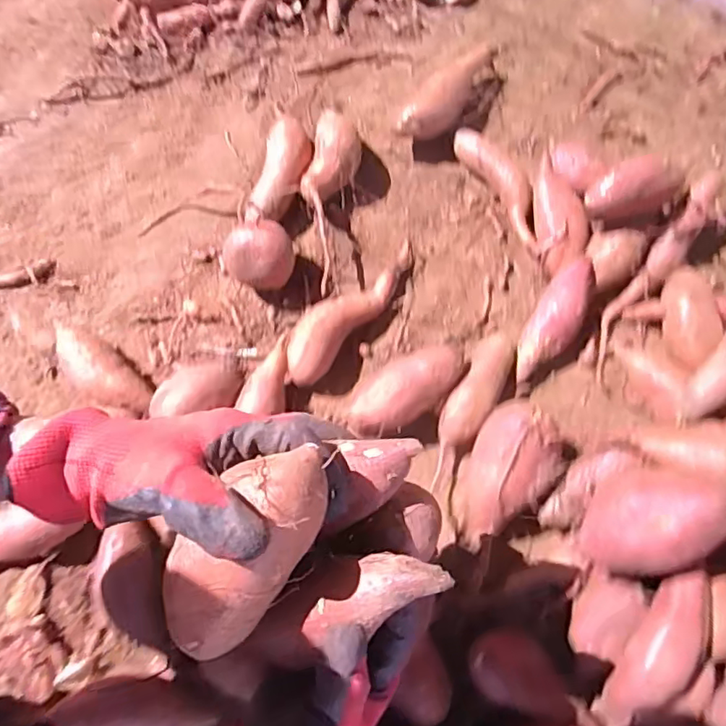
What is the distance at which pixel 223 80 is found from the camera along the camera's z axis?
696mm

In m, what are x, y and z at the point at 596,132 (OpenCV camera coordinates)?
(0.283, -0.278, 0.681)

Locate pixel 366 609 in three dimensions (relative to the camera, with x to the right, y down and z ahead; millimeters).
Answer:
(2, 129, 296)

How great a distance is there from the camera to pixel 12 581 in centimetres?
53.6

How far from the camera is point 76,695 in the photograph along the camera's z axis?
0.484m

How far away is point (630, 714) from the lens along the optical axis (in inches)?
18.25

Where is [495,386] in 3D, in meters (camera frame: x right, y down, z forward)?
(0.128, 0.023, 0.545)

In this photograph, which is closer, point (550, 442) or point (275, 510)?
point (275, 510)

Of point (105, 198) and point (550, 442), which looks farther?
point (105, 198)

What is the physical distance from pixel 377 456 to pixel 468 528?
0.872 ft

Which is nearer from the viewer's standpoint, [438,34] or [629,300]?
[629,300]

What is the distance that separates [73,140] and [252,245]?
0.987 ft

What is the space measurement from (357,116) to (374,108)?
0.089ft

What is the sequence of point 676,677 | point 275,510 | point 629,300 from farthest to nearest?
point 629,300
point 676,677
point 275,510

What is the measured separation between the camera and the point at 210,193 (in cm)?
63.9

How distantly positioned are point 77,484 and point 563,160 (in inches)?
22.50

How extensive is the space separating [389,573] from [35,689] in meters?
0.399

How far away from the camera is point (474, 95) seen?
66.1 centimetres

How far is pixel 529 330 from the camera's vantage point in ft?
1.912

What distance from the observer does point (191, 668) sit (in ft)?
1.662

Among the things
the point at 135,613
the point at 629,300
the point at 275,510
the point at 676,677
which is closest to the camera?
the point at 275,510

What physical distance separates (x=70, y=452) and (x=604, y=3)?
839 millimetres

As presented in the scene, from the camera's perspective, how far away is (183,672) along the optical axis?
1.653 ft
